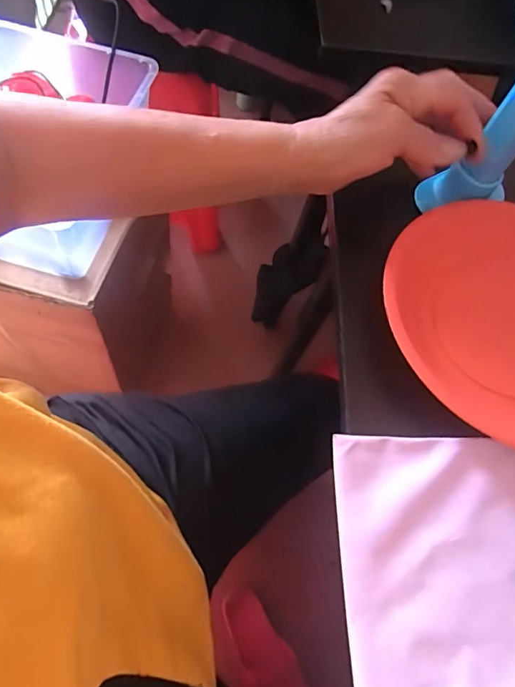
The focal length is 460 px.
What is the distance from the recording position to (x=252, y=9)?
104.9 centimetres

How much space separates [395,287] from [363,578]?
0.612 feet

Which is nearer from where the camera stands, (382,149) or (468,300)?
(382,149)

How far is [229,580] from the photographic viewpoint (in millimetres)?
897

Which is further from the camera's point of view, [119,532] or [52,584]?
[119,532]

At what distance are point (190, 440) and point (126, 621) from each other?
0.226m

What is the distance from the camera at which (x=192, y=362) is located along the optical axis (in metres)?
1.194

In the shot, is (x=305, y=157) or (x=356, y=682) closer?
(x=356, y=682)

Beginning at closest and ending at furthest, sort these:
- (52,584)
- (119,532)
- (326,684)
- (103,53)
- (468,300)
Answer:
(52,584)
(119,532)
(468,300)
(103,53)
(326,684)

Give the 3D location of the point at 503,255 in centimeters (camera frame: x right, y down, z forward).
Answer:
(19.1, -6.9, 36.7)

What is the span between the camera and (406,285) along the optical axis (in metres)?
0.336

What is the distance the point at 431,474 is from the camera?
0.964 ft

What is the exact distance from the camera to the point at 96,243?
584 mm

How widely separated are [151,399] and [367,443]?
25.1 cm

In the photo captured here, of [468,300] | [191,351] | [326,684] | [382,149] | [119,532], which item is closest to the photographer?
[119,532]

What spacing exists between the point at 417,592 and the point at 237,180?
288mm

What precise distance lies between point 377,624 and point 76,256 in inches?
19.25

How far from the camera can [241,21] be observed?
1.080 metres

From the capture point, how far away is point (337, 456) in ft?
0.957

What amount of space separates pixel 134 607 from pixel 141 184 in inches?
10.52

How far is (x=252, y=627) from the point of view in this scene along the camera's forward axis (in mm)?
863

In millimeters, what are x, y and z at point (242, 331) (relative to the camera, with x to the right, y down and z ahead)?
(-39, -32, 1184)

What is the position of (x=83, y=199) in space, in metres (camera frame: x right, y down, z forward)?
(-0.129, -0.107, 0.334)
